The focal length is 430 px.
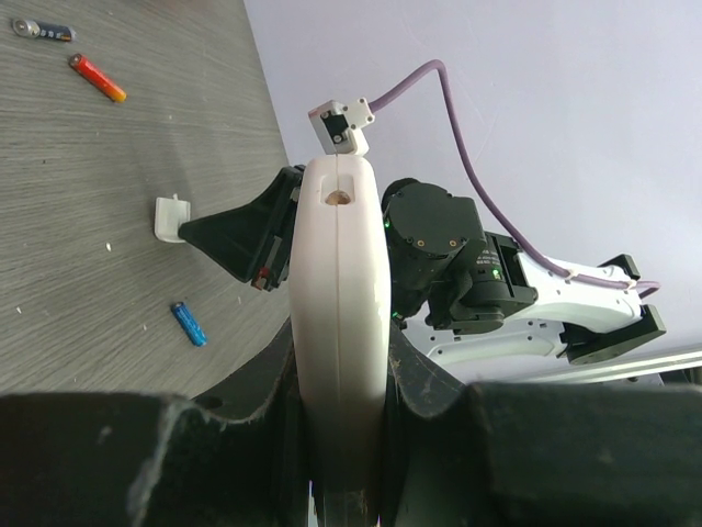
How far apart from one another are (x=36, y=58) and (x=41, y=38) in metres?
0.018

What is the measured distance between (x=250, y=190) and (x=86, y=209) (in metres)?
0.301

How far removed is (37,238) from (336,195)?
229 mm

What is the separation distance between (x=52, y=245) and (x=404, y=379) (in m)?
0.247

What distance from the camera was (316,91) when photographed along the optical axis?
0.769 meters

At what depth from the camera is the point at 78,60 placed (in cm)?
29.0

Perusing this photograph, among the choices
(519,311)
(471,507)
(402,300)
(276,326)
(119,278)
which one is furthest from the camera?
(276,326)

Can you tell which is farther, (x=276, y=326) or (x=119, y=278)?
(x=276, y=326)

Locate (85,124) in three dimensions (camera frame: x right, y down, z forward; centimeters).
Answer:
(-18.4, -9.7, 29.3)

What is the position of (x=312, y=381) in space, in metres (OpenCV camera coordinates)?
(-0.007, 0.020, 0.075)

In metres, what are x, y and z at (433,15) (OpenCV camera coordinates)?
(0.138, -0.421, 0.720)

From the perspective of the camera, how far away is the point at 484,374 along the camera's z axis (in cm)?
86.6

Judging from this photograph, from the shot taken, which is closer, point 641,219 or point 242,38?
point 242,38

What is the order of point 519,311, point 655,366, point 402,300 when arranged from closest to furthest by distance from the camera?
point 402,300 < point 519,311 < point 655,366

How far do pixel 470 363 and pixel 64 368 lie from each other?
757 millimetres

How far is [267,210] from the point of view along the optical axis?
33.8cm

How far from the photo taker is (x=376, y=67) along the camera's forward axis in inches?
29.52

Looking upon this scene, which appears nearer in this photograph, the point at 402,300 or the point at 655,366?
the point at 402,300

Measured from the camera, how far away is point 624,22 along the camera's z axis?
2.255ft

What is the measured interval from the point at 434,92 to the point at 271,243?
54.1cm

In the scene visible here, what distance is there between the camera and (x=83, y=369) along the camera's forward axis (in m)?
0.248

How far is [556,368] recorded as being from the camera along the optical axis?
84.4 cm

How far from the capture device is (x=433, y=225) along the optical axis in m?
0.277
